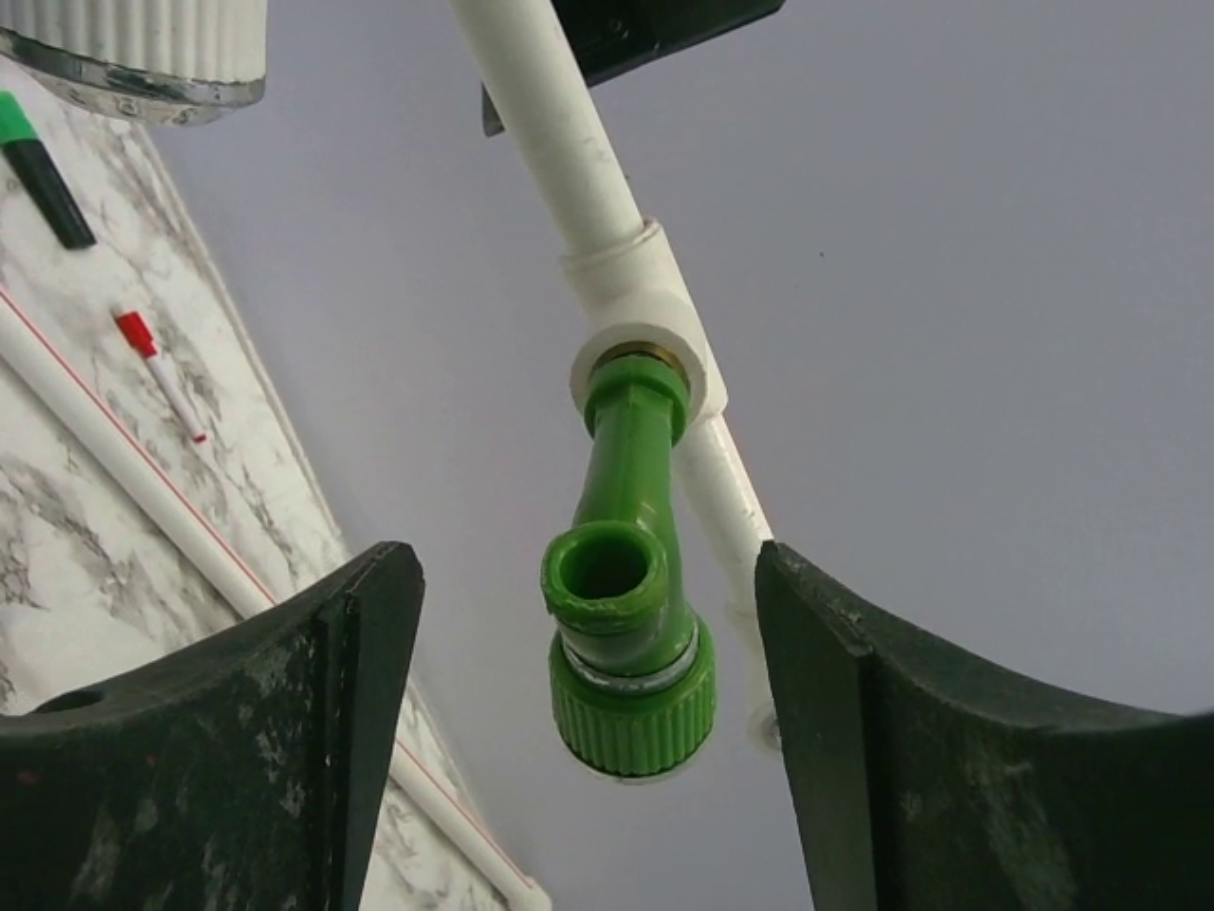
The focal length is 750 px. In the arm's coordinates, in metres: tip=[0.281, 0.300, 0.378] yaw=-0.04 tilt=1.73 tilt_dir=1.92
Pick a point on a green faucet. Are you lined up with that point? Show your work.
Green faucet: pixel (630, 655)
Where the gripper would land if it went straight down: (583, 558)
Offset right in the image ≈ 0.010 m
Offset up in the image ≈ -0.022 m
Image right, in the arm's axes = (cos(yaw), sin(yaw)) = (cos(-0.04), sin(-0.04)) = (0.999, -0.040)
Image up, in the arm's axes = (-sin(yaw), cos(yaw)) = (0.040, 0.999)
Move = offset right × image right + offset up × image up = 0.010 × (0.999, -0.040) + (-0.022) × (0.040, 0.999) = (0.009, -0.022) m
Target = tip + move = (0.281, 0.300) + (0.009, -0.022) = (0.290, 0.278) m
Distance to move = √(0.009² + (-0.022)²) = 0.024 m
Lined up (within 0.02 m)? 0.024 ≥ 0.02, so no
